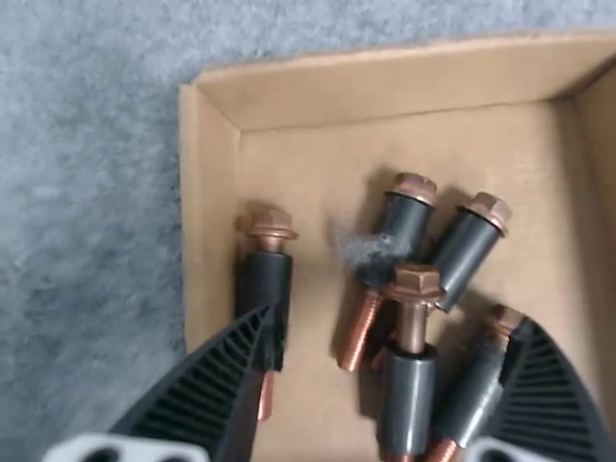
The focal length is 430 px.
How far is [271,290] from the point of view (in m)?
0.155

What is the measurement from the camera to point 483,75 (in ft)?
0.515

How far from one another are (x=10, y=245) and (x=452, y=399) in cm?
18.7

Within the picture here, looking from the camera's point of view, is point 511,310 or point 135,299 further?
point 135,299

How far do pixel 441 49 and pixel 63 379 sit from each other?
0.612 feet

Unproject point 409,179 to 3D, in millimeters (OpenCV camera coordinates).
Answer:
(33, -19, 158)

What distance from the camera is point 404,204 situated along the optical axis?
15.7cm

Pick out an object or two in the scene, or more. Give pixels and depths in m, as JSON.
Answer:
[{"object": "cardboard box", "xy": [205, 202], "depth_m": 0.142}]

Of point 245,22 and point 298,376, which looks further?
point 245,22

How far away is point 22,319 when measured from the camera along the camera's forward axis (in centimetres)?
17.7

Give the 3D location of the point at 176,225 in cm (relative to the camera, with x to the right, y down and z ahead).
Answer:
(-5.9, -0.2, 18.0)

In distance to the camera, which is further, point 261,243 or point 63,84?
point 63,84

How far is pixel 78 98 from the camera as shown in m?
0.193

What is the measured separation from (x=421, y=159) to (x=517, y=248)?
5.2 cm

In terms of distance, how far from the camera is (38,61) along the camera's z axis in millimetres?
197

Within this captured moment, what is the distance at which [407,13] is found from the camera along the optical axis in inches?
7.50

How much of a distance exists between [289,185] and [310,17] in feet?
0.254

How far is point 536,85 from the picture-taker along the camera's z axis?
167mm
